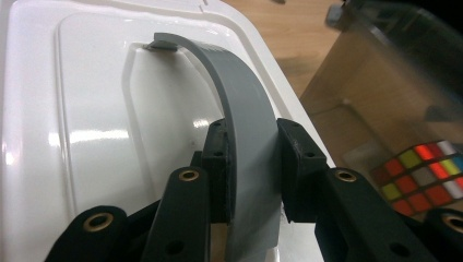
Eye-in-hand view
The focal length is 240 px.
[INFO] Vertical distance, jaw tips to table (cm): 10
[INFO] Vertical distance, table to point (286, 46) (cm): 0
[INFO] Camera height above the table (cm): 19
